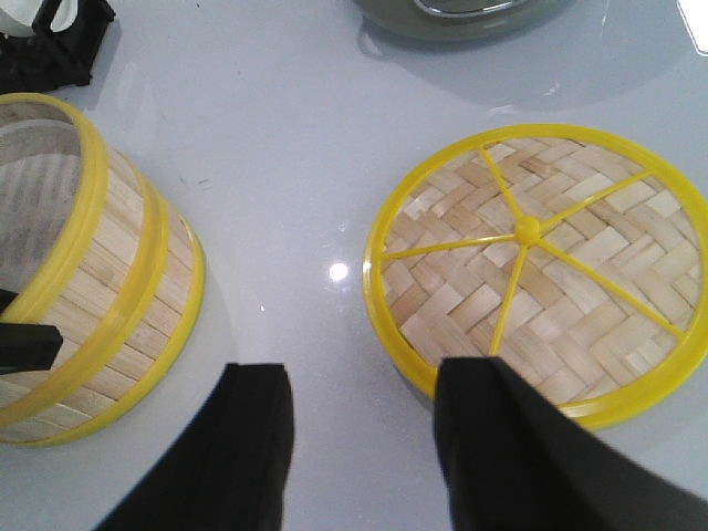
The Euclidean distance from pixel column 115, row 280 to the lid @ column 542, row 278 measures 257 millimetres.
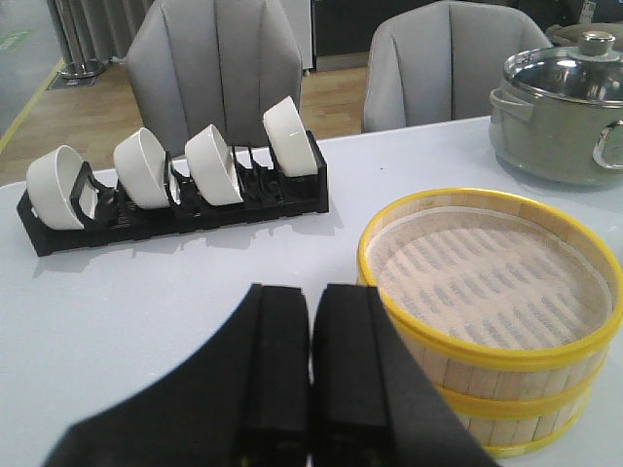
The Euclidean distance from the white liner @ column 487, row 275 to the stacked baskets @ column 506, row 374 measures 123 millimetres.
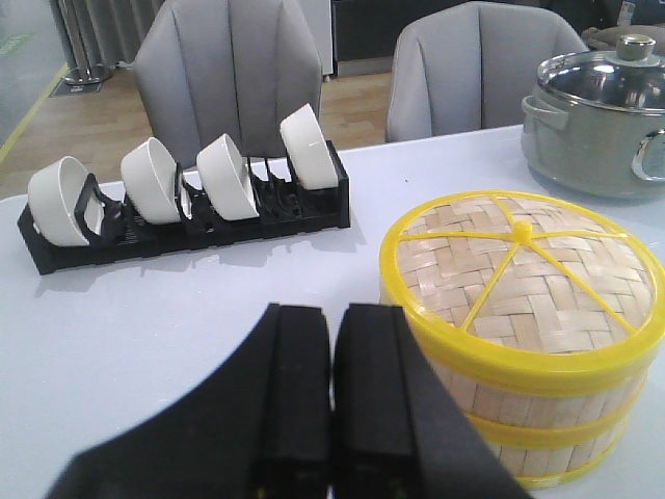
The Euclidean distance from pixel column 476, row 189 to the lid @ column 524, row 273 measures 409 millimetres.
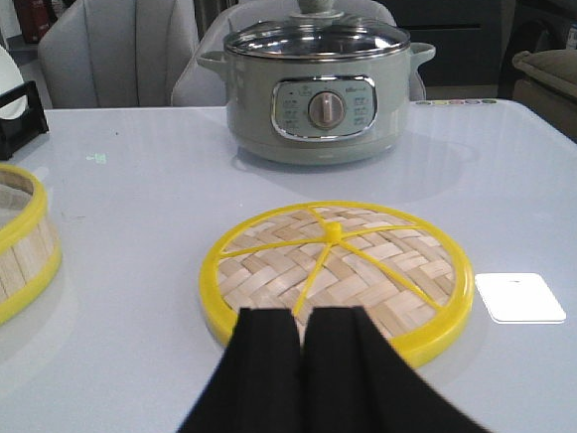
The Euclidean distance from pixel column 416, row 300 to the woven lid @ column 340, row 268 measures 59 millimetres.
